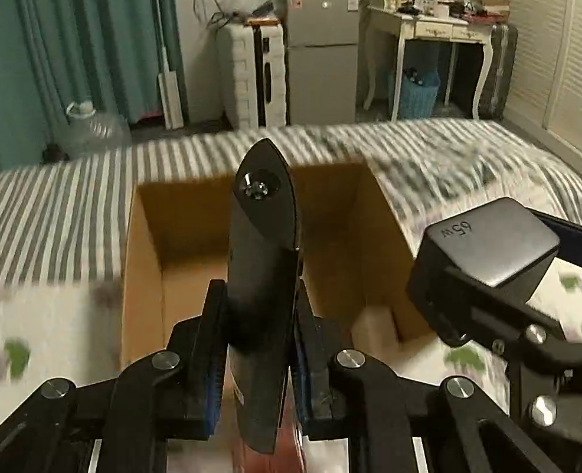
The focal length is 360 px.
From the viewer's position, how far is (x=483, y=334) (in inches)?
4.08

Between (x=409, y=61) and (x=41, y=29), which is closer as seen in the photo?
(x=41, y=29)

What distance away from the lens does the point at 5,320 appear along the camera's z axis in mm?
289

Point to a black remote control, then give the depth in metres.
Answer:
[262,267], 0.083 metres

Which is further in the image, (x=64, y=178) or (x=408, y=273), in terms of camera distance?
(x=64, y=178)

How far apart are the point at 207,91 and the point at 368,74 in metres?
1.038

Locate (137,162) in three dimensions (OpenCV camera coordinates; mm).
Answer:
(-224, -106, 492)

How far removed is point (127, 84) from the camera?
6.207 feet

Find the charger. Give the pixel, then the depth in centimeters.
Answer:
(493,244), 13.1 centimeters

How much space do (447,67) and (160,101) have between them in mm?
1996

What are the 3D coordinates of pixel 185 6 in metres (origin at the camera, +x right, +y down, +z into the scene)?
(-0.577, -1.287, 1.685)

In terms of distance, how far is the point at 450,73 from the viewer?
2243mm

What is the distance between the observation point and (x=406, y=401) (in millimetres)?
74

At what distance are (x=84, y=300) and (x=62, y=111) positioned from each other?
2.100 metres

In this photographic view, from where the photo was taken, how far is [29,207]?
41.2cm

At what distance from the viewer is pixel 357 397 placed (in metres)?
0.074

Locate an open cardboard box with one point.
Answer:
(150, 255)

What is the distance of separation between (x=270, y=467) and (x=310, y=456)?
3.3cm

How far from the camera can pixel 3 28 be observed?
119.5cm

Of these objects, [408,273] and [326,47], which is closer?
[408,273]
